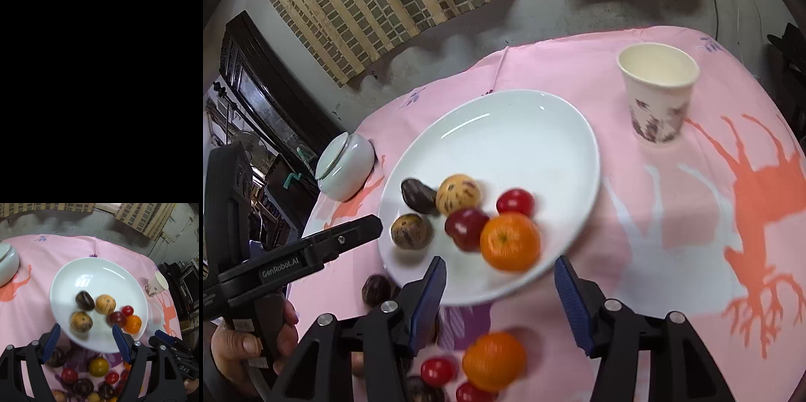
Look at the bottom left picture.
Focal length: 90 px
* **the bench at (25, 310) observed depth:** 6.9in.
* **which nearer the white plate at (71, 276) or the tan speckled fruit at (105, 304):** The tan speckled fruit.
